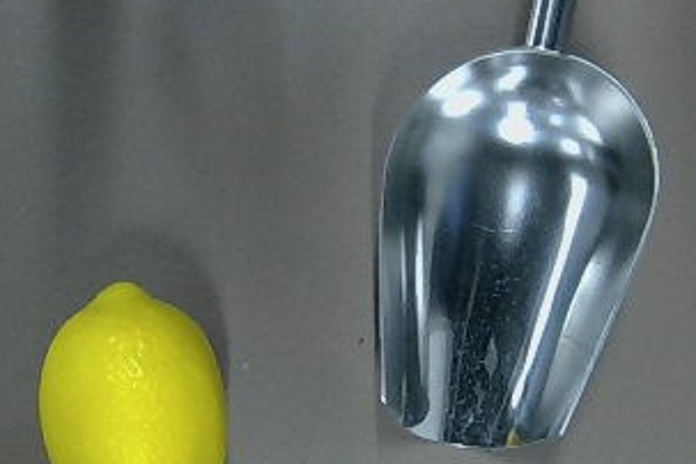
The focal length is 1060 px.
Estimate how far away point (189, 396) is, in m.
0.358
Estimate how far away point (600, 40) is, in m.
0.415
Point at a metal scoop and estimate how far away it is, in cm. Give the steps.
Position in the image: (520, 173)
Edges: (407, 116), (642, 116)
Size in pixels = 642 − 407 = 235 px
Actual size ≈ 8.1 cm
Distance from the camera = focal length × actual size ÷ size in pixels = 1060 × 8.1 ÷ 235 = 36.5 cm
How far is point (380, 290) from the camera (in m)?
0.401
